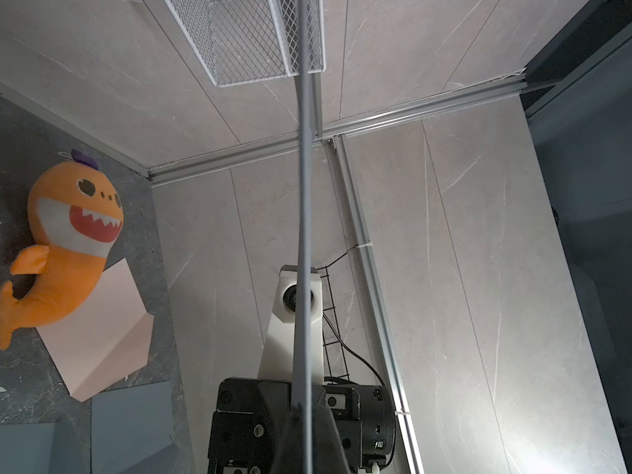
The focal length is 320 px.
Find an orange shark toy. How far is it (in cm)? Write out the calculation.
Pixel: (70, 253)
Endpoints: (25, 328), (96, 163)
Span in pixels = √((96 − 25)² + (328 − 163)²) = 180 px
Real span ≈ 21.3 cm
Depth = focal length × real span / span in pixels = 320 × 21.3 / 180 = 37.9 cm
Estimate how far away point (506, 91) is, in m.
0.775
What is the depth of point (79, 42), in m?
0.411
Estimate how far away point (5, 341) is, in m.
0.344
